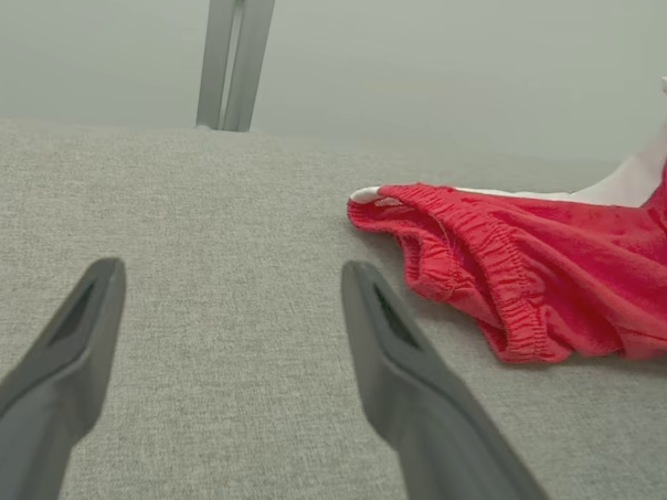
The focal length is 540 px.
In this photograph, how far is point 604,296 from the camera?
27.4 cm

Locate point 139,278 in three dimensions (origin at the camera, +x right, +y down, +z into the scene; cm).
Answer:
(-9.3, 1.4, 24.9)

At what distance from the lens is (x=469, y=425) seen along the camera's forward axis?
0.256 feet

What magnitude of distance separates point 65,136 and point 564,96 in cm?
77.6

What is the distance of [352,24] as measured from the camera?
719 millimetres

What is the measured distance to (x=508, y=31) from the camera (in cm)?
80.0

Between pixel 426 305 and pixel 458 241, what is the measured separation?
38 mm

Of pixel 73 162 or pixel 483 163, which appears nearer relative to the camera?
pixel 73 162

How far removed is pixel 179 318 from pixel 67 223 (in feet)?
0.30

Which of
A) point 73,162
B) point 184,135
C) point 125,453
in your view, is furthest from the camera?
point 184,135

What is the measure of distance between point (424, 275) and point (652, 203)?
0.579 ft

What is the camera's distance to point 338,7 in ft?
2.29

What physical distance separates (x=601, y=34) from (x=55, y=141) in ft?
2.61

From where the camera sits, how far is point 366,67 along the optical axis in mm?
762

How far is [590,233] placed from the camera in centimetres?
29.3

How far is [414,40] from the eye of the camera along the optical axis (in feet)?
2.50

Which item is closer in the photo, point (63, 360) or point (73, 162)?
point (63, 360)

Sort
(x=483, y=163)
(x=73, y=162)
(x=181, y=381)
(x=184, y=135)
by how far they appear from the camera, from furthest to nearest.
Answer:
(x=483, y=163) → (x=184, y=135) → (x=73, y=162) → (x=181, y=381)

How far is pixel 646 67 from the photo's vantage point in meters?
0.92

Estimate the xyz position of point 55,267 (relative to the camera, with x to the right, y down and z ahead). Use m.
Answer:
(-0.133, 0.008, 0.239)

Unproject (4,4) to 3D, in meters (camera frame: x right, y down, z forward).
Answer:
(-0.382, -0.292, 0.564)

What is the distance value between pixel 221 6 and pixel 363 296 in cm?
65.2

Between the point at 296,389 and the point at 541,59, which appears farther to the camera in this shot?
the point at 541,59
